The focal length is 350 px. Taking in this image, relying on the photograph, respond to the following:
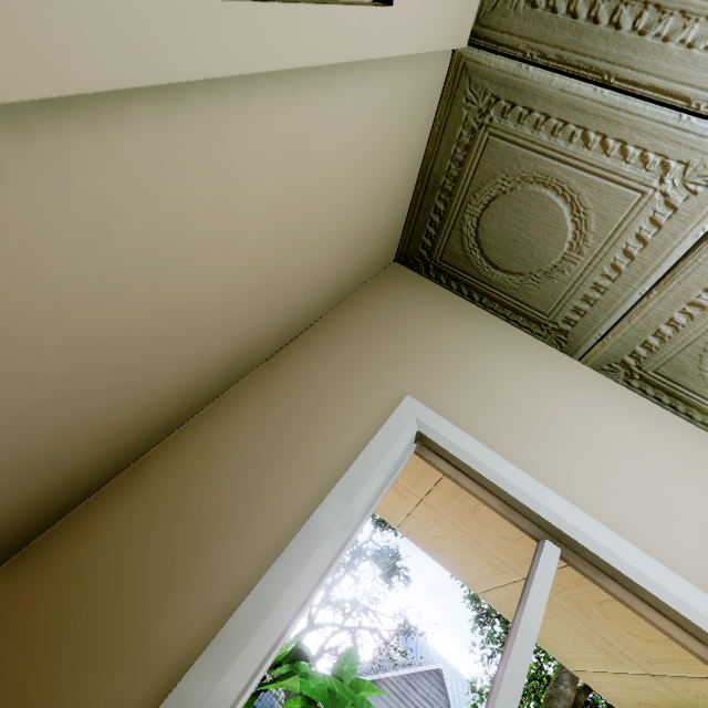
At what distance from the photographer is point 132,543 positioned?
2.97ft

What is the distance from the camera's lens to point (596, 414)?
55.7 inches

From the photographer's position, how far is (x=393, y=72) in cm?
103

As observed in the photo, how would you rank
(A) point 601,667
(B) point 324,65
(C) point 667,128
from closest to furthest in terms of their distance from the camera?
(B) point 324,65, (C) point 667,128, (A) point 601,667

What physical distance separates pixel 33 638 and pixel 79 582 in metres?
0.11

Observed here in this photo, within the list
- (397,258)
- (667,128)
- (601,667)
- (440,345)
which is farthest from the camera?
(601,667)

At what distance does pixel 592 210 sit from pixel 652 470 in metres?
0.96

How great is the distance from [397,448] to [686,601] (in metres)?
0.90

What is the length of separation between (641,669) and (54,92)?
14.2ft

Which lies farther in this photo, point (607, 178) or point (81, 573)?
point (607, 178)

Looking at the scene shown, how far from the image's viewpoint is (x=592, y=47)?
3.39 feet

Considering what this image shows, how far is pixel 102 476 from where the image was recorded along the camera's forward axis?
0.96m

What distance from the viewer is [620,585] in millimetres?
1047

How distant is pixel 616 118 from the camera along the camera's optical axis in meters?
1.09

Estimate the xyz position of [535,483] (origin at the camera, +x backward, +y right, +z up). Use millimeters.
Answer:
(-1168, 600, -429)

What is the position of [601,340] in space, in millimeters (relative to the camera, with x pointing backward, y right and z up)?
(-1486, 1038, 58)

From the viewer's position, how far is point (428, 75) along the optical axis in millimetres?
1192

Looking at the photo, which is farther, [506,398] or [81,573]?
[506,398]

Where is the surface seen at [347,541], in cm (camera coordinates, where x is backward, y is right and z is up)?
(-101, -2, -54)

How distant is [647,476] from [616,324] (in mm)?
575

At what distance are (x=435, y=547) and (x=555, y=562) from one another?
9.44 feet

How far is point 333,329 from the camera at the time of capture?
1498mm

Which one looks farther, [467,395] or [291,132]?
[467,395]
